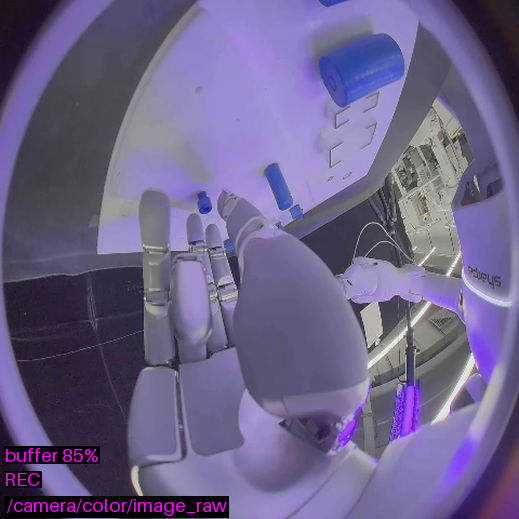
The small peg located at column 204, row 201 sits 0.13 meters from the camera.
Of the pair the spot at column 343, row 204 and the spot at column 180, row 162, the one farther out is the spot at column 343, row 204.
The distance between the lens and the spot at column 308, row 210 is 0.37 meters.
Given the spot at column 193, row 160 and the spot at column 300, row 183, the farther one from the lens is the spot at column 300, row 183.
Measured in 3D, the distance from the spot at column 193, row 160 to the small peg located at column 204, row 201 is 0.03 meters.
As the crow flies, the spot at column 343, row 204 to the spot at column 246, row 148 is 0.54 meters.
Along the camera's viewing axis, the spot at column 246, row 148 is 0.12 meters out.
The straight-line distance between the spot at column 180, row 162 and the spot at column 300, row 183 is 0.18 meters.
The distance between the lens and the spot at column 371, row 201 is 0.60 meters.
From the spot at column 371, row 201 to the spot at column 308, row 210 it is 0.55 meters.
